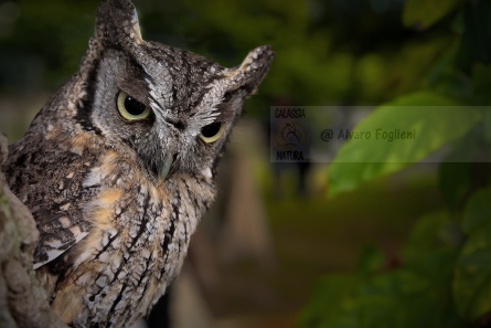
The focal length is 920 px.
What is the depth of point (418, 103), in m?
0.450
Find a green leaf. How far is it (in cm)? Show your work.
Position in the image: (399, 150)
Endpoints: (329, 176), (472, 107)
Size in the image = √((472 - 329)² + (176 - 107)²) = 159 px
Actual size ≈ 7.5 cm
Distance = focal length · actual size / size in the image = 920 · 7.5 / 159 = 43.4 cm
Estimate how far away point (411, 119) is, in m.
0.443
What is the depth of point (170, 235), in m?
0.413
